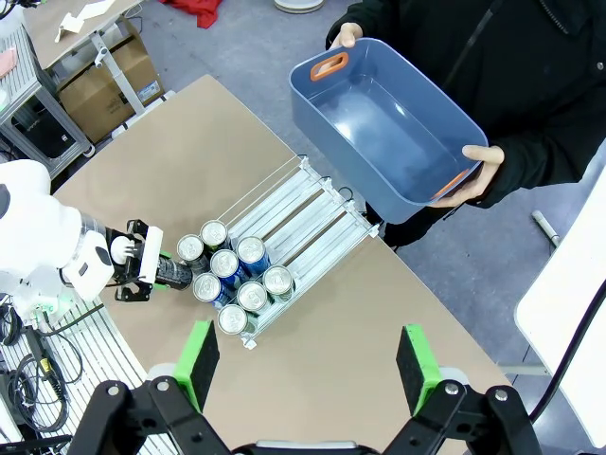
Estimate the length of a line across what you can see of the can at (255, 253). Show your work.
True span ~ 4.7 cm
Endpoints: (241, 261), (265, 249)
Apparent span = sqrt((265 - 241)**2 + (261 - 249)**2) = 27 px
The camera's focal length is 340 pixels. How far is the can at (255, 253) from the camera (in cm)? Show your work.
Depth = focal length * true span / apparent span = 340 * 4.7 / 27 = 59.2 cm
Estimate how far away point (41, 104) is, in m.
1.40
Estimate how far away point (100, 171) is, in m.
0.82
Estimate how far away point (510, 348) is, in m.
1.54
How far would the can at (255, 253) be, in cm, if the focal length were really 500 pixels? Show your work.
Depth = focal length * true span / apparent span = 500 * 4.7 / 27 = 87.0 cm
